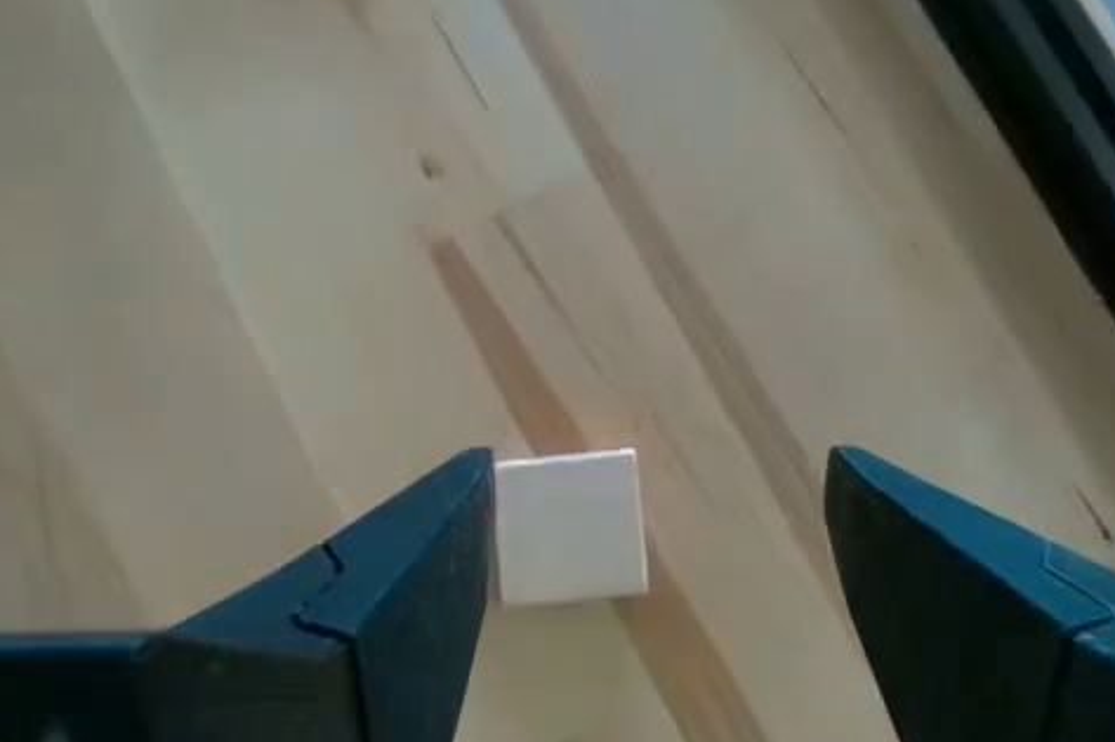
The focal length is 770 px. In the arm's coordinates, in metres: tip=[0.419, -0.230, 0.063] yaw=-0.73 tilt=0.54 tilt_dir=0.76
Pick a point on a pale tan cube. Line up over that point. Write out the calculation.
Pale tan cube: pixel (571, 528)
Going straight down, the gripper lands at: (631, 480)
Gap right in the picture ≈ -0.013 m
Gap up in the picture ≈ -0.011 m
Picture right, in the arm's axes = (cos(yaw), sin(yaw)) = (cos(-0.73), sin(-0.73)) = (0.745, -0.667)
Picture up, in the arm's axes = (-sin(yaw), cos(yaw)) = (0.667, 0.745)
Move = gap right × picture right + gap up × picture up = -0.013 × (0.745, -0.667) + (-0.011) × (0.667, 0.745) = (-0.017, 0.000) m
Goal = tip + move = (0.419, -0.230) + (-0.017, 0.000) = (0.402, -0.230) m
Distance to move = √((-0.017)² + 0.000²) = 0.017 m
Lined up before moving (within 0.02 m)? 0.017 < 0.02, so yes
